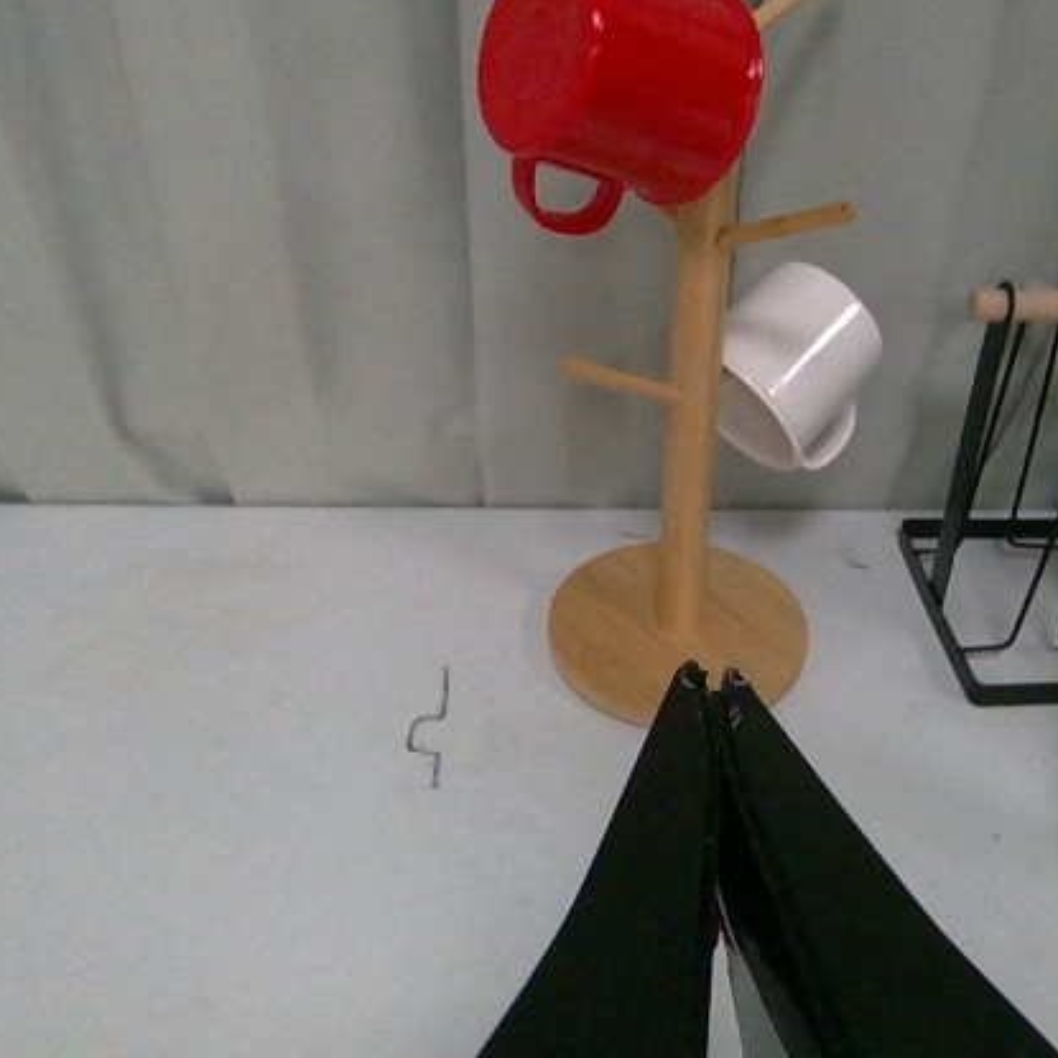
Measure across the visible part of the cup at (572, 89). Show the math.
Real span ≈ 9.0 cm
Opposite edges: (479, 61), (745, 141)
Apparent span = √((745 − 479)² + (141 − 61)²) = 278 px
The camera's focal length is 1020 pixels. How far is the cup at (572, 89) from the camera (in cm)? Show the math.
Distance = focal length × real span ÷ apparent span = 1020 × 9.0 ÷ 278 = 33.0 cm
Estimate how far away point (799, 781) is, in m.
0.08
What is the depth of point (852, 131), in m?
0.44
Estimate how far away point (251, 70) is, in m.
0.42
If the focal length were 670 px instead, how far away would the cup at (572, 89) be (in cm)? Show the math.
Distance = focal length × real span ÷ apparent span = 670 × 9.0 ÷ 278 = 21.7 cm
